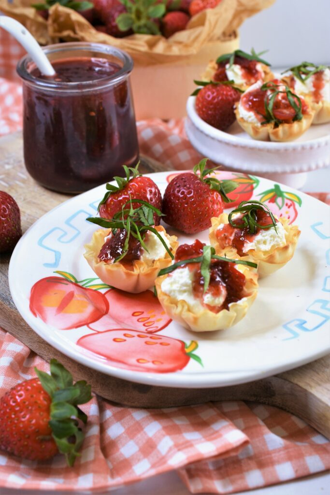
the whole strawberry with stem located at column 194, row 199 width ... 32 millimeters.
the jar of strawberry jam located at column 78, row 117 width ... 59 millimeters.
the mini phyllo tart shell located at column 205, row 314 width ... 36 millimeters.
